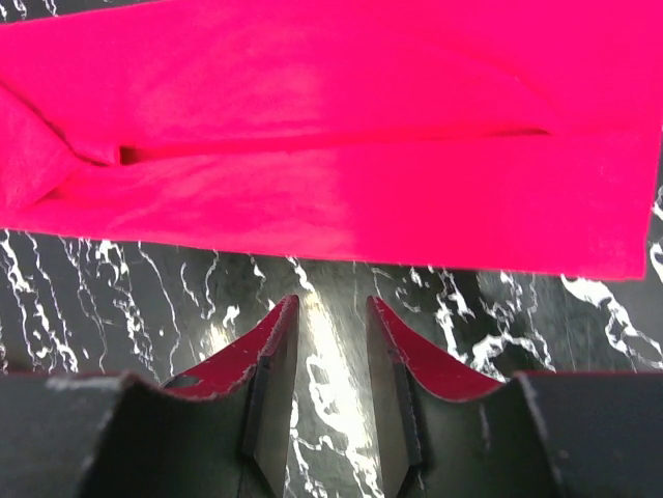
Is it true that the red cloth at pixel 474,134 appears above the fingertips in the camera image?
yes
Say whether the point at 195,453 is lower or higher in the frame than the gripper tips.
lower
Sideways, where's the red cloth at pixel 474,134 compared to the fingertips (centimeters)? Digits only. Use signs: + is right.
10.3
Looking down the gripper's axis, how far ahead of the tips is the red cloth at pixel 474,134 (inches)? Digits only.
6.7
